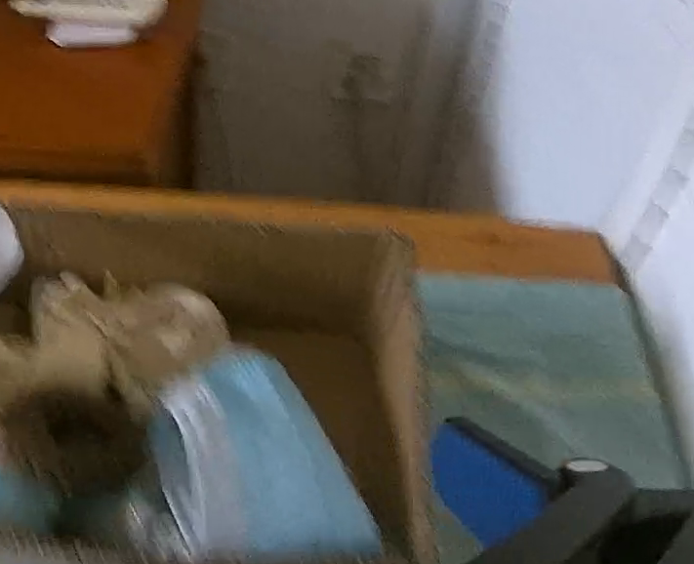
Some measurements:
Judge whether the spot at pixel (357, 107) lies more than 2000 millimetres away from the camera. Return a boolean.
False
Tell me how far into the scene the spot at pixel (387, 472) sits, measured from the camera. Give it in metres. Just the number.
0.264
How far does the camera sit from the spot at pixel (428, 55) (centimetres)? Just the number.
89.9
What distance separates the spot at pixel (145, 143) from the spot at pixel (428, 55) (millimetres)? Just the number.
503
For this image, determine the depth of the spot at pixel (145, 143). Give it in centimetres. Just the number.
50.7
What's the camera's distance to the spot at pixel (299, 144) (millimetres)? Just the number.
1012
